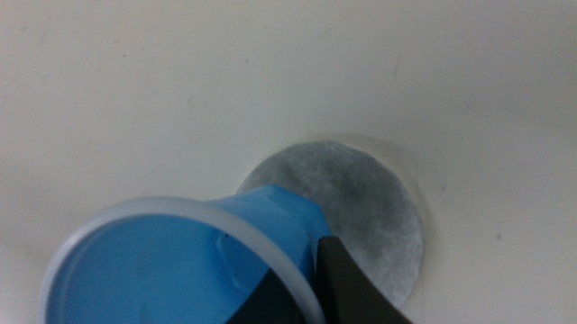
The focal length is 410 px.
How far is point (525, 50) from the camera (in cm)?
17.4
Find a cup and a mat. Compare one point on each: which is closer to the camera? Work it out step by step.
Cup: pixel (172, 262), depth ≈ 15.2 cm
Mat: pixel (361, 202), depth ≈ 17.4 cm
Compare the depths: 15.2 < 17.4
Answer: cup
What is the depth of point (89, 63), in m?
0.215
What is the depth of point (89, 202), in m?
0.209
